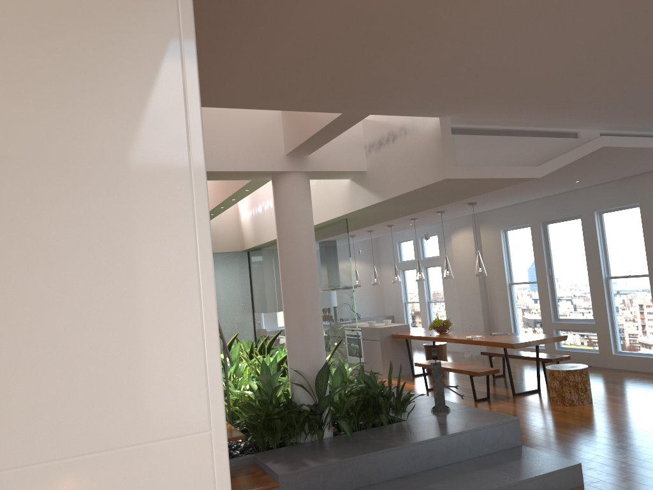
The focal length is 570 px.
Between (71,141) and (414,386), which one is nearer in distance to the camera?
(71,141)

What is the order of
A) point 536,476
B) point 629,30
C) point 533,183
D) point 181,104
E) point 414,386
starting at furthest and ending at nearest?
1. point 414,386
2. point 533,183
3. point 536,476
4. point 629,30
5. point 181,104

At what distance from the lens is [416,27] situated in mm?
2539

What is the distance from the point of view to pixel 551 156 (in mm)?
4595

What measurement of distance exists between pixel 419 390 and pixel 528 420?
89.2 inches

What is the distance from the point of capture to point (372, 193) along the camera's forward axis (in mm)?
4960

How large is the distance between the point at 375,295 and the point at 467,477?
10.3m

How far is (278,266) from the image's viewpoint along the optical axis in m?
7.76

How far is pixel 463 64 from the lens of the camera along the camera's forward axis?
303 cm

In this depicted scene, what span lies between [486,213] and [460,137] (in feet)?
22.1

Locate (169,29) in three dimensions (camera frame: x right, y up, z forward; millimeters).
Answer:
(-326, 447, 1172)

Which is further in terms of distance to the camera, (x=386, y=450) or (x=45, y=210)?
(x=386, y=450)

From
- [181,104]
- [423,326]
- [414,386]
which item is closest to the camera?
[181,104]

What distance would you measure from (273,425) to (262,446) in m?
0.31

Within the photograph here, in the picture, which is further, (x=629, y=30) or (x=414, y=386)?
(x=414, y=386)

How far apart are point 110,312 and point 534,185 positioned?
20.4ft

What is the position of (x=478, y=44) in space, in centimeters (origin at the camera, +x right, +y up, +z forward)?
(75, 99, 279)

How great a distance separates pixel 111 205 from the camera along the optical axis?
109cm

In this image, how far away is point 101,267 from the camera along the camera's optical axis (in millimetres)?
1071

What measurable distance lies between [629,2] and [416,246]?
10.5m

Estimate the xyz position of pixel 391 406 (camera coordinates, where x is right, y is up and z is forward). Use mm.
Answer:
(566, -1395, 4899)

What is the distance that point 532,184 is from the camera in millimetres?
6445

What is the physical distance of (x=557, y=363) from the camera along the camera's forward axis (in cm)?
761
